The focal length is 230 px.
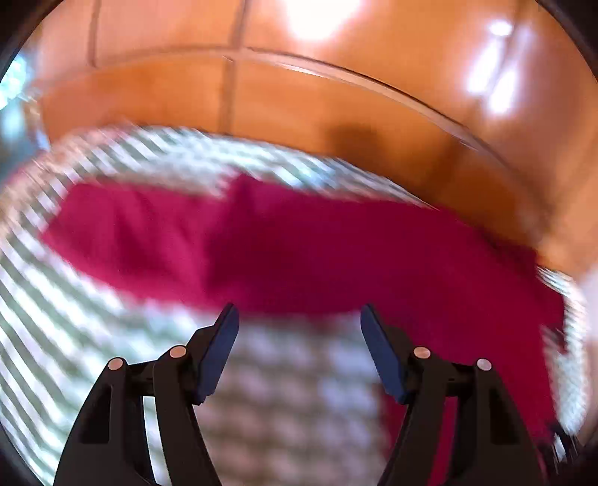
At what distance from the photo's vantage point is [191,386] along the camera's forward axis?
0.197 feet

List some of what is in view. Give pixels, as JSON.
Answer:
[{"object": "green-checked cloth", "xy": [75, 329]}]

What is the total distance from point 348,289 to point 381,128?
0.939ft

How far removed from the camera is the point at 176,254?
6.48 inches

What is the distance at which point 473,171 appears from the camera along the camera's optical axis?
33.0 centimetres

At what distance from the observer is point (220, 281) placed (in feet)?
0.540

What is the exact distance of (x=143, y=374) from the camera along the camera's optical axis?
0.063 meters

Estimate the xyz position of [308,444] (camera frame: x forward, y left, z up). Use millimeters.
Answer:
(112, -7, -130)

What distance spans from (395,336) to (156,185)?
0.864 ft

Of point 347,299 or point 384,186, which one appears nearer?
point 347,299

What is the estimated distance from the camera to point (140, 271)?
14.9 cm

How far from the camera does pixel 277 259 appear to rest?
0.187 m

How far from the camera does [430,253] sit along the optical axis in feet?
0.785

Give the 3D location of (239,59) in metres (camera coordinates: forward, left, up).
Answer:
(0.261, 0.094, 0.302)

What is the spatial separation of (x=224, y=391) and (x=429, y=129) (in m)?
0.441

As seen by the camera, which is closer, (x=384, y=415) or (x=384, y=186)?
(x=384, y=415)

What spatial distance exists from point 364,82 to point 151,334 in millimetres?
403

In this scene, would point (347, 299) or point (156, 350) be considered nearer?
point (156, 350)
